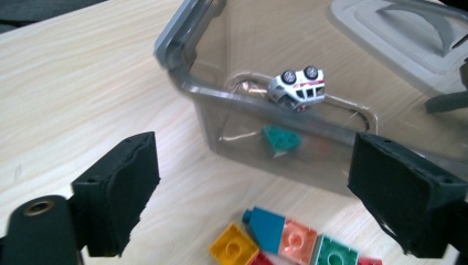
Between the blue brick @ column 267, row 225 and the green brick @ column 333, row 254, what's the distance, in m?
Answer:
0.058m
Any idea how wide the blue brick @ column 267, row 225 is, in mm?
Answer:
28mm
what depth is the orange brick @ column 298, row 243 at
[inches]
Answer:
8.2in
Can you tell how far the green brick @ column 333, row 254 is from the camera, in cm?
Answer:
19.6cm
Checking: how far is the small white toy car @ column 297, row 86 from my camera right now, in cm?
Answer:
26.4cm
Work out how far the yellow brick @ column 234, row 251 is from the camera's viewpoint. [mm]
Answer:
203mm
